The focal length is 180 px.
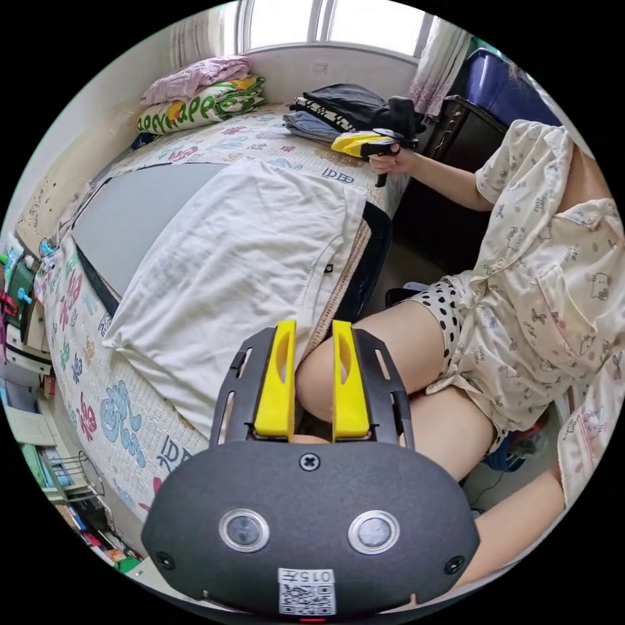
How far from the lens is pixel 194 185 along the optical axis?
43.9 cm

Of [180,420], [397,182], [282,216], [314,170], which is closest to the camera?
[180,420]

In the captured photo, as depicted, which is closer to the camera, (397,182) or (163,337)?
(163,337)

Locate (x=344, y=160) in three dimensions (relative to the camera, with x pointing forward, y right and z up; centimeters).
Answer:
(54.7, 11.9, 61.3)

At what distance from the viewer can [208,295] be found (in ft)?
1.039

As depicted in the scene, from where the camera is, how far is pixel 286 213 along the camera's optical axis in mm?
389

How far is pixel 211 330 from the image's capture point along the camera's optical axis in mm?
316

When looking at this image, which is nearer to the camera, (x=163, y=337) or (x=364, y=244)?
(x=163, y=337)

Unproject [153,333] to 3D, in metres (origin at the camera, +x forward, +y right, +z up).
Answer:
(0.296, -0.336, -0.030)

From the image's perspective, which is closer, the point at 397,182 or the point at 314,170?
the point at 314,170

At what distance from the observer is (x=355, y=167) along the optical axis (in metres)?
0.535

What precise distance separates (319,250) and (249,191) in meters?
0.265

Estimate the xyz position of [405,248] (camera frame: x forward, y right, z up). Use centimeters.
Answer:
(121.8, 68.5, 52.7)

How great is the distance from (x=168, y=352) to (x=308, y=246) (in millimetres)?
363

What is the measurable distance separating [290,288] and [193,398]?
0.287 meters

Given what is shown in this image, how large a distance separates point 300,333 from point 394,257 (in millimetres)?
1153

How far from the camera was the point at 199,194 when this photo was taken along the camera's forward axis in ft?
1.246

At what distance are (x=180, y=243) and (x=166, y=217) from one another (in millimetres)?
205

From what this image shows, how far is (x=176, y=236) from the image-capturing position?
0.348m

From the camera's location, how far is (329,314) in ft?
1.154

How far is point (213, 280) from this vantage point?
0.322m

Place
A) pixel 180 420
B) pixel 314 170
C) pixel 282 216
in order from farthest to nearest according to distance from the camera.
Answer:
pixel 314 170 → pixel 282 216 → pixel 180 420

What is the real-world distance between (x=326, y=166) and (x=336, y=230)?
0.375 metres
